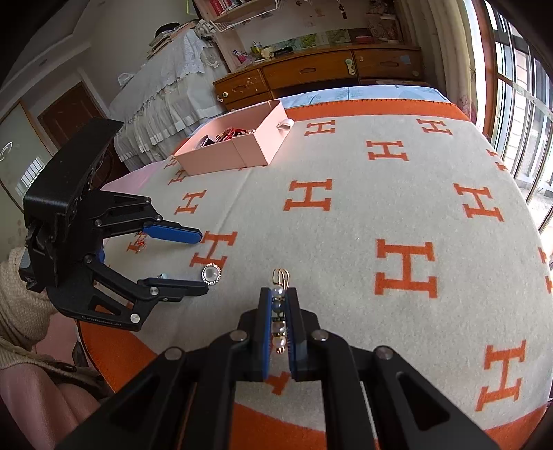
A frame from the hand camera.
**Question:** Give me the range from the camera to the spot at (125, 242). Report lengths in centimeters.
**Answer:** That's 29.7 centimeters.

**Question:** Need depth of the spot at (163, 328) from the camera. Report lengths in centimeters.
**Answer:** 16.8 centimeters.

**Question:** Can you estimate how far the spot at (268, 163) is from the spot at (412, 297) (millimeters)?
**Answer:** Roughly 223 millimeters.

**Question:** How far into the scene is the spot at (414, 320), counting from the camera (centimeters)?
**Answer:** Depth: 10.6 centimeters.

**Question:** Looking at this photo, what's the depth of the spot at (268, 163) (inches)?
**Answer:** Depth: 10.3 inches.

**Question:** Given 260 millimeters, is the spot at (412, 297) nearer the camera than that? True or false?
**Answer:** true

